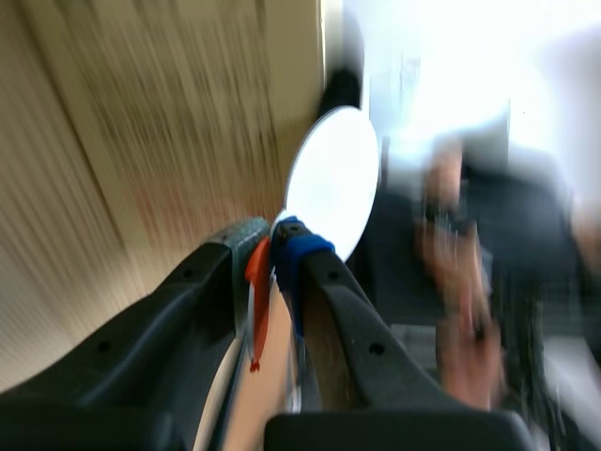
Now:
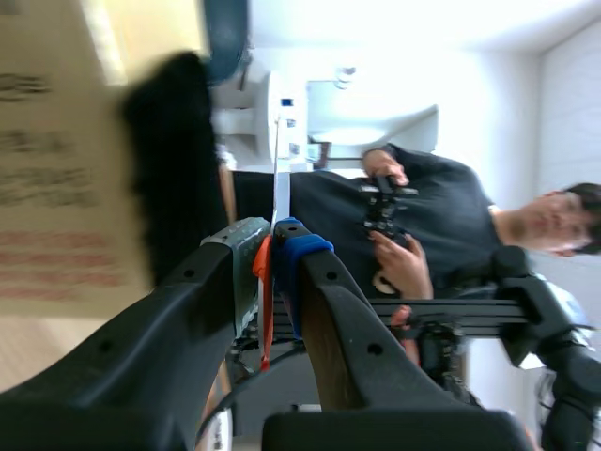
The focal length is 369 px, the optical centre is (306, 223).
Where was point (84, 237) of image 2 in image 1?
[261, 191]
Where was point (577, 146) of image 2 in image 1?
out of view
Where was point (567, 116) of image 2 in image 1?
out of view
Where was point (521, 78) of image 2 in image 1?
out of view
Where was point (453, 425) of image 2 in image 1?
on the gripper
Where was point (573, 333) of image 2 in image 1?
out of view
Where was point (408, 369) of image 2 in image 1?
on the gripper
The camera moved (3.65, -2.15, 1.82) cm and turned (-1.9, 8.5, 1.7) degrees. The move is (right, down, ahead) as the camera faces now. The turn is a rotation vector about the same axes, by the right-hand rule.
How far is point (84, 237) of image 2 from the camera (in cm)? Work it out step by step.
Match in image 1: (261, 191)
Lens distortion: small
Corrected for the turn = (261, 191) rotated by (1.9, -8.5, -1.7) degrees = (203, 180)
Shift in x = 203 - 84 = 119 px
Pixels from centre = 203 - 306 = -103 px
Depth = (focal length · move right - pixels from centre · move ahead) / shift = (369 · 3.65 - (-103) · 1.82) / 119 = (1346.85 - (-187.46)) / 119 = 1534.31 / 119 = 12.9 cm
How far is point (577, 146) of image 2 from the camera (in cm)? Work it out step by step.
Match in image 1: out of view, so can't triangulate
Depth ≈ 222.0 cm
